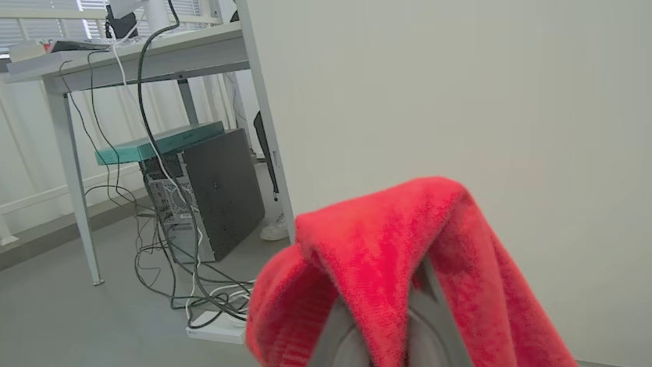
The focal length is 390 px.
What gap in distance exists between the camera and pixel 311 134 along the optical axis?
2.468ft

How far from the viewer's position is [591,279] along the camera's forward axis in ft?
1.895

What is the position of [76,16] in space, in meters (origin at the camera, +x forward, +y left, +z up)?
(2.491, 1.480, 0.999)

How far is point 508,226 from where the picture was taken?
618mm

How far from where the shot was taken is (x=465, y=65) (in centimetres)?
56.6

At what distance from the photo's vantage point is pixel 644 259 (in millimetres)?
526

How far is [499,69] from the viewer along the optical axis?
543 mm

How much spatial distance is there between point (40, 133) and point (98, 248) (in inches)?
35.83

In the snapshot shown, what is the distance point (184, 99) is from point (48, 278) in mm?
923

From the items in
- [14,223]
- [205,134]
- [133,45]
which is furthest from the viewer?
[14,223]

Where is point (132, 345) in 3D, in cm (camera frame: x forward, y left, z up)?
(113.1, 52.2, -44.2)

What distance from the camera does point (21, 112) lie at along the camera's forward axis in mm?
2308

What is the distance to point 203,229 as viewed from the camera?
1.482 metres

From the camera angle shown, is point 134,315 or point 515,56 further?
point 134,315

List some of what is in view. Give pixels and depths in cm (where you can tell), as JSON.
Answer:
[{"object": "dark computer case", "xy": [222, 187], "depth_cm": 161.1}, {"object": "cloth", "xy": [457, 273]}]

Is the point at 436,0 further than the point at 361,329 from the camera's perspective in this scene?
Yes

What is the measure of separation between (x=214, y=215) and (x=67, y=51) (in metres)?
0.705

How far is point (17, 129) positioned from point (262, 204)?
1.465 metres
